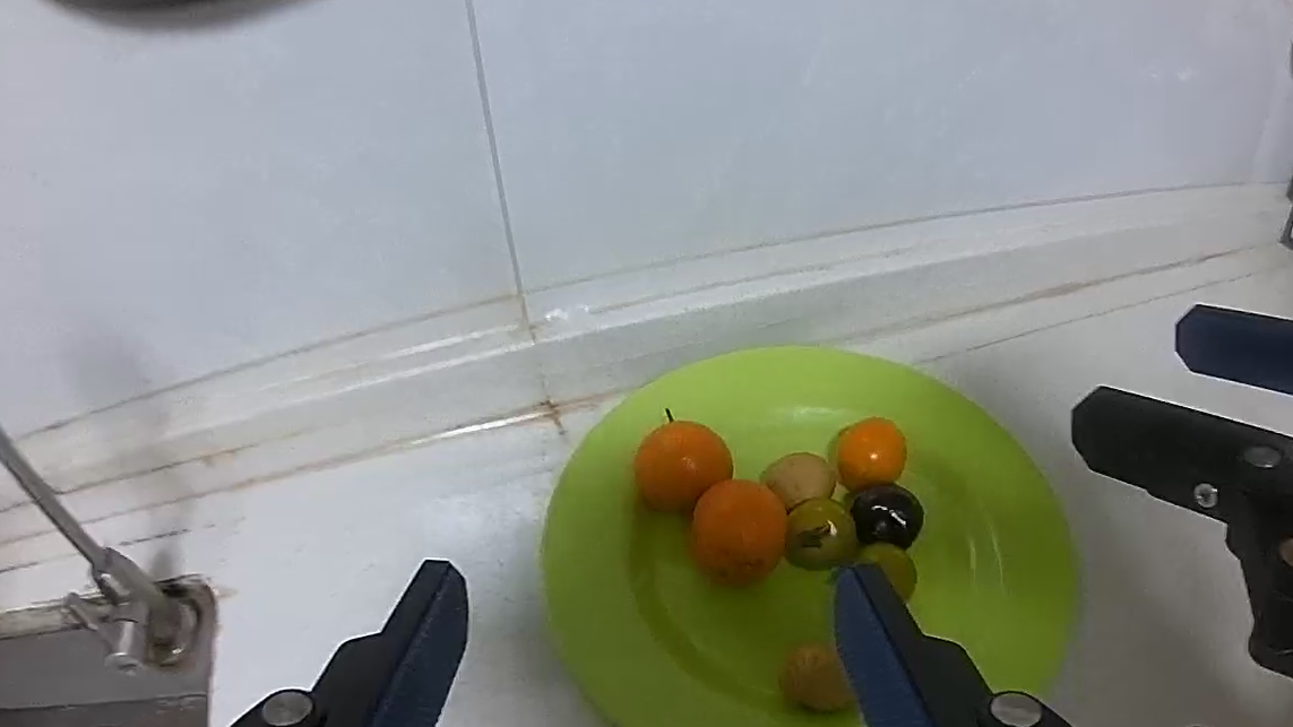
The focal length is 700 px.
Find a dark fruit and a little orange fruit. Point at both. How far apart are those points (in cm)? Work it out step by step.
Dark fruit: pixel (887, 513), depth ≈ 26.0 cm
Little orange fruit: pixel (736, 524), depth ≈ 24.7 cm
Offset across the image ≈ 6.2 cm
Depth offset = 26.0 − 24.7 = 1.3 cm
Distance = √(offset across the image² + depth offset²) = √(6.2² + 1.3²) = 6.3 cm
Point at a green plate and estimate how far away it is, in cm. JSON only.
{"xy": [673, 656], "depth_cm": 24.2}
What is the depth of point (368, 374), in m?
0.315
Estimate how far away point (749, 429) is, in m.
0.321
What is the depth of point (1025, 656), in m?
0.220
